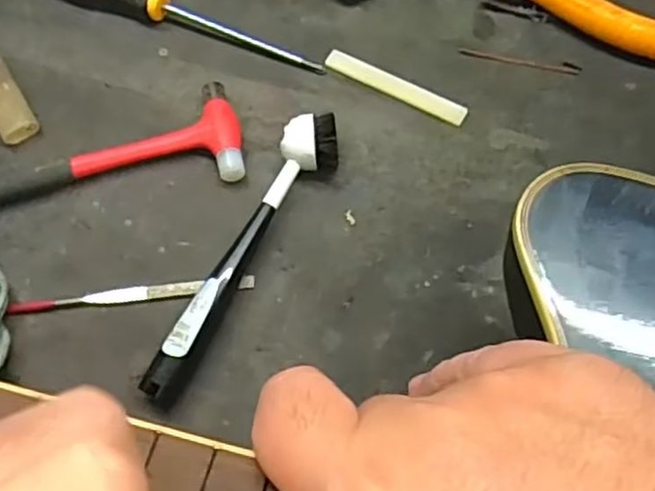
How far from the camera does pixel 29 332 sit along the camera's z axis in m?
0.324

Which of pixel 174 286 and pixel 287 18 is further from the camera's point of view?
pixel 287 18

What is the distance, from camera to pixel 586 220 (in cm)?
22.0

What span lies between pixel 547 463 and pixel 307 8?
0.309 m

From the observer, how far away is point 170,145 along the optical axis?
13.88 inches

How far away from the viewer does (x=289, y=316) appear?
320mm

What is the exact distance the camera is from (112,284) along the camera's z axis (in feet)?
1.086

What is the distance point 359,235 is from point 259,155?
6.9 centimetres

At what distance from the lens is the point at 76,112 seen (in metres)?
0.374

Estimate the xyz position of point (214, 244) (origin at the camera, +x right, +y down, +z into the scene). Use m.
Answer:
(-0.055, 0.000, 0.338)

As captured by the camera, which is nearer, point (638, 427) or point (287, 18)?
point (638, 427)

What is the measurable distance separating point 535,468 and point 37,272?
0.870 feet

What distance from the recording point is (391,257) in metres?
0.329

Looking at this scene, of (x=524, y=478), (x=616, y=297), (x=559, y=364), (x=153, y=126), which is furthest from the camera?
(x=153, y=126)

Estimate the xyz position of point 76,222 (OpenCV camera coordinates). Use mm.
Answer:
(-124, -11, 347)

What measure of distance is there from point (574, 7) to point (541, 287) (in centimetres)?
21.6

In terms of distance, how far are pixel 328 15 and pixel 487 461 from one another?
0.973 feet

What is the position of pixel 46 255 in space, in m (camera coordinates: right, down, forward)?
(-0.136, 0.005, 0.341)

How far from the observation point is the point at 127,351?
319 mm

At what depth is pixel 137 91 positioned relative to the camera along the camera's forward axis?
0.379 m

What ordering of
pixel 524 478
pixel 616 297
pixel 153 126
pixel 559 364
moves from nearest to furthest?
pixel 524 478, pixel 559 364, pixel 616 297, pixel 153 126

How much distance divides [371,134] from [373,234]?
57 mm

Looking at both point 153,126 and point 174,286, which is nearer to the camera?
point 174,286
